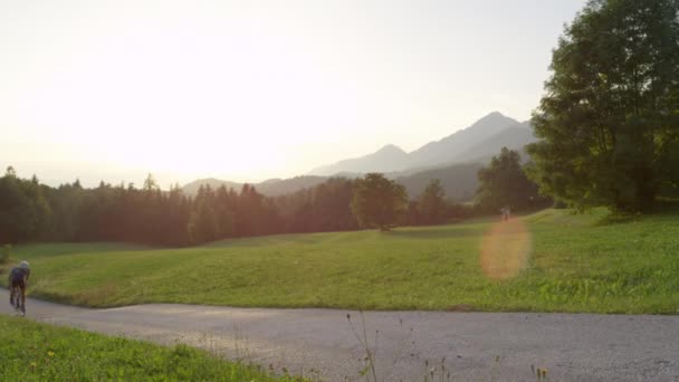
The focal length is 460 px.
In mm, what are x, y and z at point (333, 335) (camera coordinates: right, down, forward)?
(-149, 3500, 11250)

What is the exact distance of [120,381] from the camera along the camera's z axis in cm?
735

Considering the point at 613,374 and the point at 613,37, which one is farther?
the point at 613,37

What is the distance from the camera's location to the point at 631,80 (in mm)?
31625

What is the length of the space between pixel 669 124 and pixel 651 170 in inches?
120

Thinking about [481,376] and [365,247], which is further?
[365,247]

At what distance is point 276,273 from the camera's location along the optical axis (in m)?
26.8

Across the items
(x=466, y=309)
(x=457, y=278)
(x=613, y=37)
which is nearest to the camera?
(x=466, y=309)

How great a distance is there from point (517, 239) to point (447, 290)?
52.4ft

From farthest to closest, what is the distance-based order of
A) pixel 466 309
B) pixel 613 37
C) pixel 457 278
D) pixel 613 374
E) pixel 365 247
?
pixel 365 247
pixel 613 37
pixel 457 278
pixel 466 309
pixel 613 374

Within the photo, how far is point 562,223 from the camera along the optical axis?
42.2m

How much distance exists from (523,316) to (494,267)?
852 centimetres

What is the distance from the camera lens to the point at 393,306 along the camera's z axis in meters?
14.6

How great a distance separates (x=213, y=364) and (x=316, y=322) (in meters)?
5.37

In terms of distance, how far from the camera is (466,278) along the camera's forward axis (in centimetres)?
1797

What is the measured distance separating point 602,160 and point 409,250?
14.1m

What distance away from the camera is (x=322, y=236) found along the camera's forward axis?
69.3m

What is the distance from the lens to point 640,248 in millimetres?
18375

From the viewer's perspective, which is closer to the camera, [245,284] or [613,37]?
[245,284]

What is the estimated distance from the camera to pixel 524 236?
32.0 metres

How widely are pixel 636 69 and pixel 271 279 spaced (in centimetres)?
2774

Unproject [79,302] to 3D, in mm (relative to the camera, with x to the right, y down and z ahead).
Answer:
(-14817, 6341, 26531)

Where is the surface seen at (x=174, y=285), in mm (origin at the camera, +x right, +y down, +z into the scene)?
(-9622, 5512, 27156)
